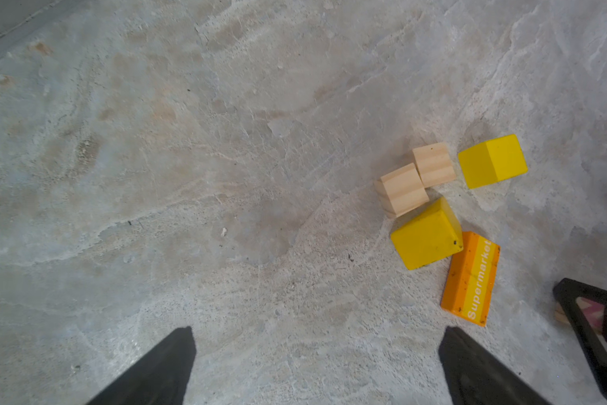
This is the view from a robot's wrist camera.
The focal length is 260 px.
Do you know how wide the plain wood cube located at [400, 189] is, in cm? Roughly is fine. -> 3 centimeters.
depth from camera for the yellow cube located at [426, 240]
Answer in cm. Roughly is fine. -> 19 centimeters.
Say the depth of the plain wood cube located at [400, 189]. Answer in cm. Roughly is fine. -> 19 centimeters.
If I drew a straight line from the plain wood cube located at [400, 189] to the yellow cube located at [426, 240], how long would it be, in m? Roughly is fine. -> 0.04 meters.
